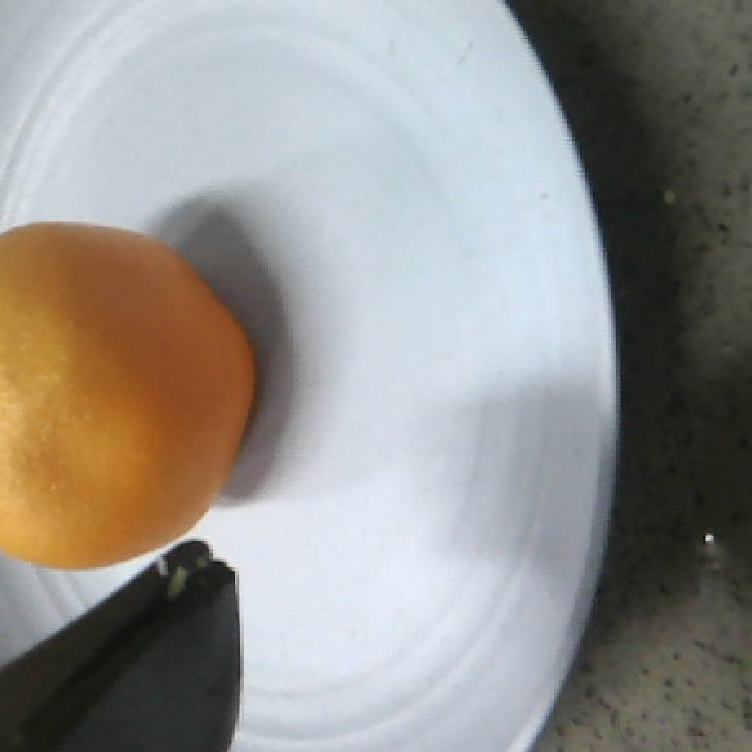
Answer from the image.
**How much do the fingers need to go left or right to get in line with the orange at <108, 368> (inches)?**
From here, 3.0 in to the left.

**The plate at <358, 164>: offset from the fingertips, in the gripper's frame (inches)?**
You'd move 1.2 in to the left, 2.0 in up and 3.6 in forward.

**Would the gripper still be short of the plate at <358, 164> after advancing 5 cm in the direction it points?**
yep

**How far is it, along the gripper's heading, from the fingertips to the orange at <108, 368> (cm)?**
5.2 cm from the fingertips.

